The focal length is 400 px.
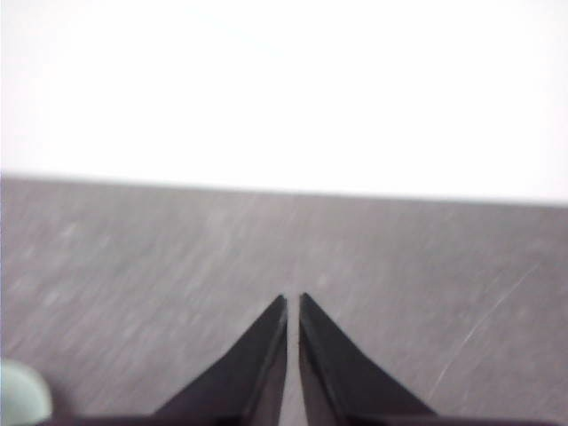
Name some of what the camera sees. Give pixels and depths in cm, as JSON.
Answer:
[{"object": "desk", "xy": [443, 267], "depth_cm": 54.1}]

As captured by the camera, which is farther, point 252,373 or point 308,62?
point 308,62

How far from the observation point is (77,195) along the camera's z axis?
769mm

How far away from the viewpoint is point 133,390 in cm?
36.0

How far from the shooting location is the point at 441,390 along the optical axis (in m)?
0.360

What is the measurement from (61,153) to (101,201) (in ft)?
0.512

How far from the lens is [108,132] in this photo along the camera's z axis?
0.774 m

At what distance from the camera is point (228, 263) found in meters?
0.554

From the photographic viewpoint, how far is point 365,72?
2.169ft

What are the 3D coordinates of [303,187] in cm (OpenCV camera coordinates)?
(2.3, -4.7, 76.7)

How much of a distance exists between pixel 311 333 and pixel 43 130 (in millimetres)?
871

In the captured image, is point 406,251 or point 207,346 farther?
point 406,251

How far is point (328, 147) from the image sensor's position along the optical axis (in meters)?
0.725

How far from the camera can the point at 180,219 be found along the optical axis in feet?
2.221

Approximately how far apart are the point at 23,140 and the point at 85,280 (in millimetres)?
458

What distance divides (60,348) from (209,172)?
43.7 cm

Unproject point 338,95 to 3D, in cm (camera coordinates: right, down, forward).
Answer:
(8.1, -19.9, 68.3)
